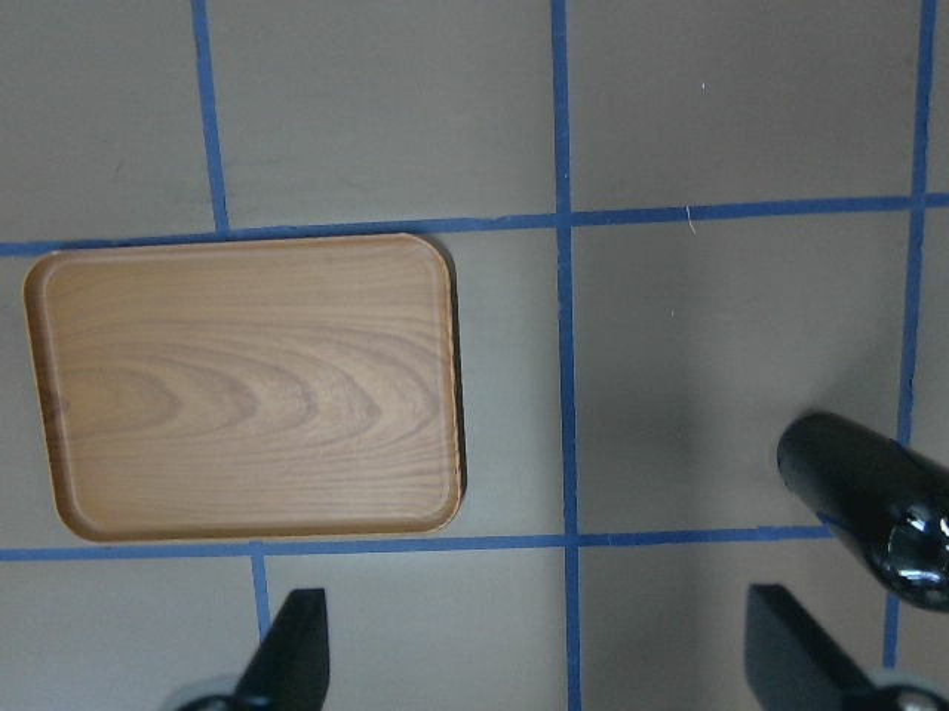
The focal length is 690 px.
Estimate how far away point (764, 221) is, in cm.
47.5
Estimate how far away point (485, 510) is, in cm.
51.8
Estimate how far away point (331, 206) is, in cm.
48.4
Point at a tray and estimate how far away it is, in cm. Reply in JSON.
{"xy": [239, 388], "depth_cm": 50.7}
